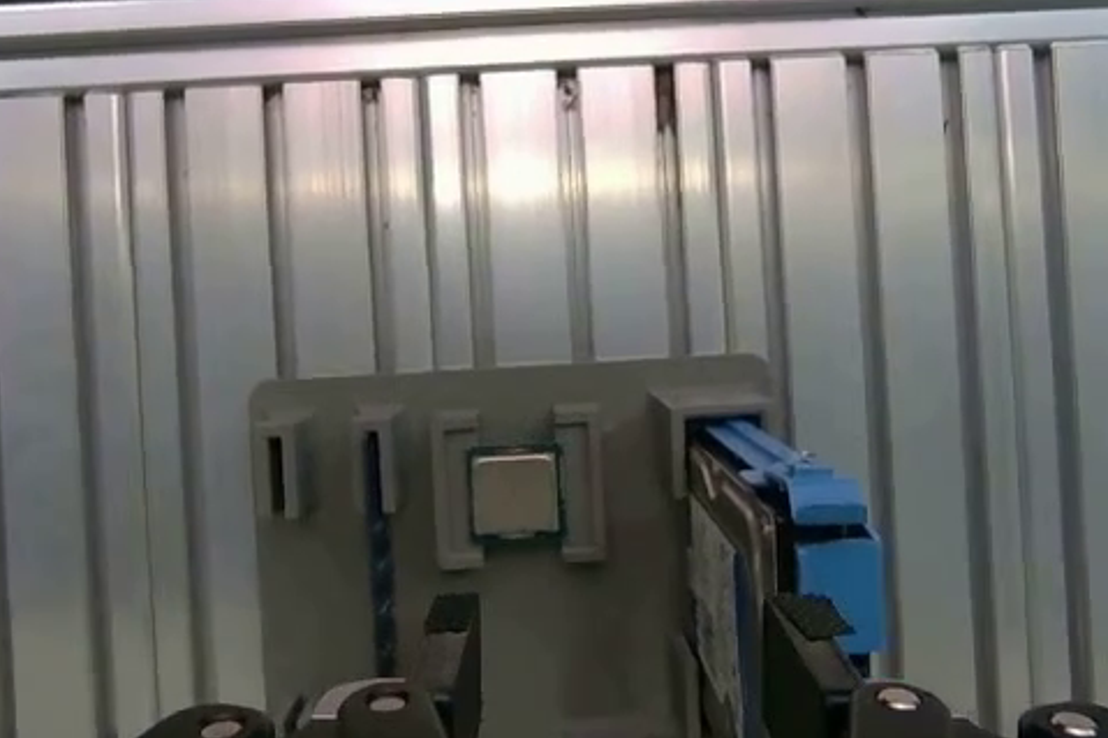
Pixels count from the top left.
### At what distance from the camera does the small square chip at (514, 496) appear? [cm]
35.1 cm

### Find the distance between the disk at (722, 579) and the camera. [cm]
27.7 cm

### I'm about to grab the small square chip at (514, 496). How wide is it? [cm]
3.4 cm

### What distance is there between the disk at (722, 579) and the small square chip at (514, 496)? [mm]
100 mm

